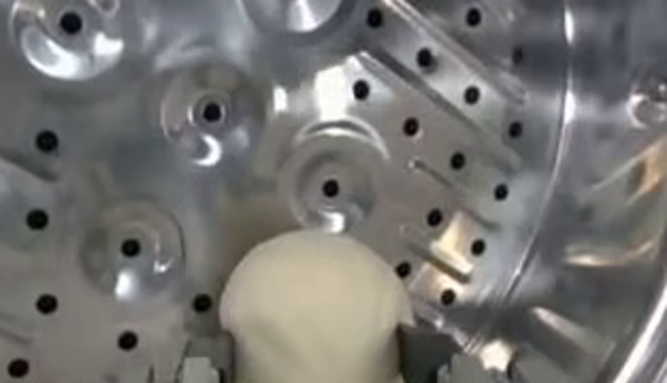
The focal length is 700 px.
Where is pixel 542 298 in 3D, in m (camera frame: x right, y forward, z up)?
(0.077, 0.265, -0.040)

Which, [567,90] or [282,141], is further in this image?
[567,90]

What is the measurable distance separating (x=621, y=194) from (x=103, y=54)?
17.9 centimetres

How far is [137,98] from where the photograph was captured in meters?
0.217

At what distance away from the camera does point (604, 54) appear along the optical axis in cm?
25.4

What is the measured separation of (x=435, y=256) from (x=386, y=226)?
2.4cm

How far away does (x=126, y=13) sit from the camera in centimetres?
21.1

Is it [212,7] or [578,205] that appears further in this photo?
[578,205]

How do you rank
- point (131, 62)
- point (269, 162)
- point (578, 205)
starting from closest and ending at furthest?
point (131, 62) < point (269, 162) < point (578, 205)

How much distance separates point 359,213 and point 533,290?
0.074 m

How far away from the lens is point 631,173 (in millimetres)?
245

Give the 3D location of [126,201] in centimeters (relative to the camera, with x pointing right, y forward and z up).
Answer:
(-6.7, 22.3, -0.3)

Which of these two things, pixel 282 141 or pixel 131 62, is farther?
pixel 282 141

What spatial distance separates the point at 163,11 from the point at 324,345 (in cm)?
11.4

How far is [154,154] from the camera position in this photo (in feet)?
0.732

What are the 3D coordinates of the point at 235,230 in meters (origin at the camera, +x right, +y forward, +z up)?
(-0.034, 0.239, -0.013)

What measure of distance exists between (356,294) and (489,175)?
7.9cm

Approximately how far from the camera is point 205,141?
229mm

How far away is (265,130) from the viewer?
235 mm

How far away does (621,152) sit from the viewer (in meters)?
0.250

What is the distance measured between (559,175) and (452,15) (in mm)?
74

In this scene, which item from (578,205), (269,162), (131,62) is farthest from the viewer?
(578,205)

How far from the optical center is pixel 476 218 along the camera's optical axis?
0.268 m
